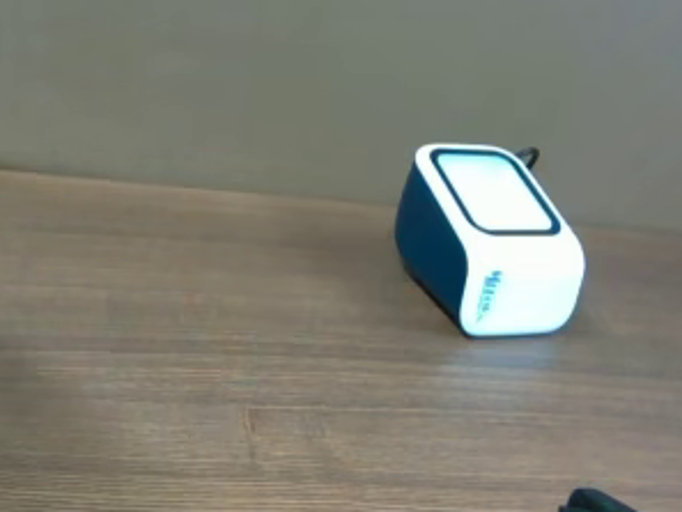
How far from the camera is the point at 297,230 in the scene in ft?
1.913

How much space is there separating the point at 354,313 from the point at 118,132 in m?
0.250

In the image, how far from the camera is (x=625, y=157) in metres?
0.705

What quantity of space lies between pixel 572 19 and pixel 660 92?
0.356 feet

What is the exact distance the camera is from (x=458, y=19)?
60.6cm

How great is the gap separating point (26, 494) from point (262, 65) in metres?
0.391

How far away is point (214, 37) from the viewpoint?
56.6cm

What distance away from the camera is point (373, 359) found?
45.2 centimetres

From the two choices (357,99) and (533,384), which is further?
(357,99)

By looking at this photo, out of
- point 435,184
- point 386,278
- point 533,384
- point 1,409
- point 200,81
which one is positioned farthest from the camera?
point 200,81

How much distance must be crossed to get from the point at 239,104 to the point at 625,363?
13.02 inches

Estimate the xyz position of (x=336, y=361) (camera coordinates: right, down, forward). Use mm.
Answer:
(-4, 61, 440)

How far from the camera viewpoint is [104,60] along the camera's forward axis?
55.4 centimetres

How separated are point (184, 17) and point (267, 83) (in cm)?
8.4

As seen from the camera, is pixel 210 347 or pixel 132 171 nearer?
pixel 210 347

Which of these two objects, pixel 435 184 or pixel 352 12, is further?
pixel 352 12

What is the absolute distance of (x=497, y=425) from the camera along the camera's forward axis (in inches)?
16.68

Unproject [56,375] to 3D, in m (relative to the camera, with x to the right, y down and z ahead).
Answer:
(-0.147, 0.062, 0.367)

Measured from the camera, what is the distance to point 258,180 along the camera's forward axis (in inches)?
25.02

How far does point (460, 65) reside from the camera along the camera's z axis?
2.052 feet

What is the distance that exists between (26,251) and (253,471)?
0.233 meters

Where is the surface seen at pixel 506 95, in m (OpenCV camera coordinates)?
(0.129, -0.131, 0.648)

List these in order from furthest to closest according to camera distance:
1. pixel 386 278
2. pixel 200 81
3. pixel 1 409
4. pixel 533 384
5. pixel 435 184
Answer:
pixel 200 81
pixel 386 278
pixel 435 184
pixel 533 384
pixel 1 409
